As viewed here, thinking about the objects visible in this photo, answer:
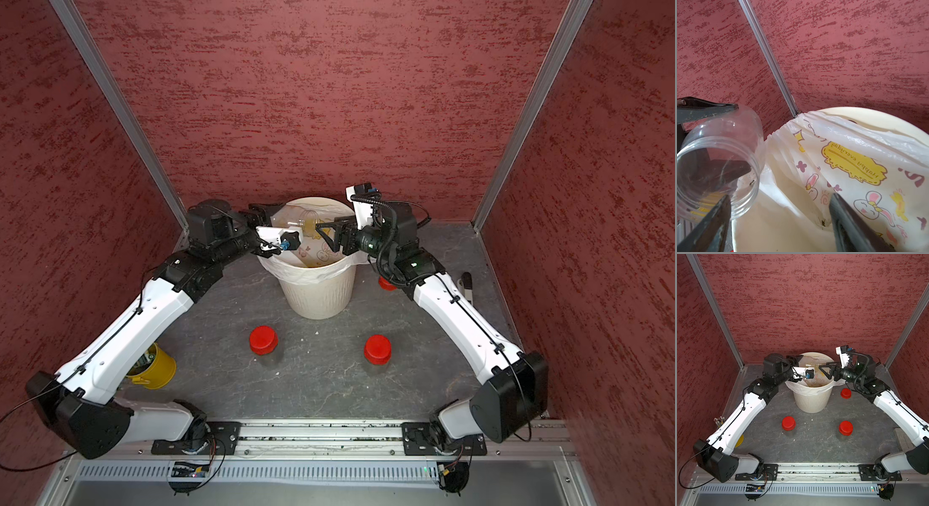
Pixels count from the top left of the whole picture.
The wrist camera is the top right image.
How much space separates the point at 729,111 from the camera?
141 millimetres

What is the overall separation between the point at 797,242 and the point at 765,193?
0.101m

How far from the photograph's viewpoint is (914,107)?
44.0 cm

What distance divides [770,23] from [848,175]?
23.49 inches

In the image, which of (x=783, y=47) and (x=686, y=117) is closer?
(x=686, y=117)

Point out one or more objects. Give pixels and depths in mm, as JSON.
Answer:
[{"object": "printed white bag", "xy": [852, 166], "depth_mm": 279}]

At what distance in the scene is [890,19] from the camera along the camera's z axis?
33.8 cm

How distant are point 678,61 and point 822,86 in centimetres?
57.1

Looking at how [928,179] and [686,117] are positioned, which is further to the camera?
[928,179]

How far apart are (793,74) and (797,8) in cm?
27.3

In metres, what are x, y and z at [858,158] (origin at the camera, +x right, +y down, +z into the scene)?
(0.091, 0.051, 0.262)

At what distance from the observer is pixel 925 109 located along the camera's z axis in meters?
0.426

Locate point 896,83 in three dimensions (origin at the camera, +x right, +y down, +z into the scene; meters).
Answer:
(0.243, -0.105, 0.424)

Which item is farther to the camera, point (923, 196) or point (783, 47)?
point (783, 47)

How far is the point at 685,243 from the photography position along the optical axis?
0.052 metres

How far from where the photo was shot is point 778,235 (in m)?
0.230

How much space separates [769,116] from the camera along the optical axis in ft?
2.600

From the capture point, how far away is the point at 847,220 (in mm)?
77
